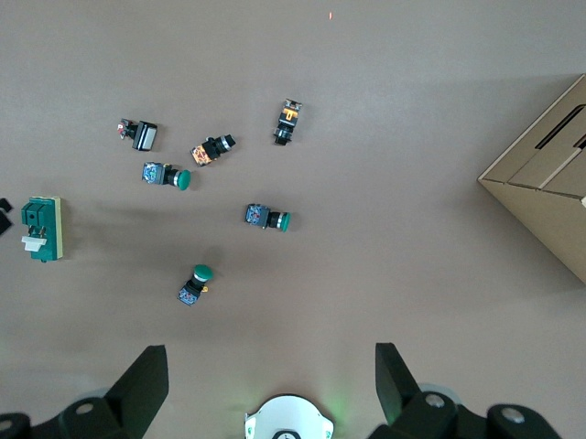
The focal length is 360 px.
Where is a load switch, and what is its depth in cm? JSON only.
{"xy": [43, 230], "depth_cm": 65.5}
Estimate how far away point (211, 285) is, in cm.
70.7
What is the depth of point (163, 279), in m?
0.708
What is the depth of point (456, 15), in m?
0.588
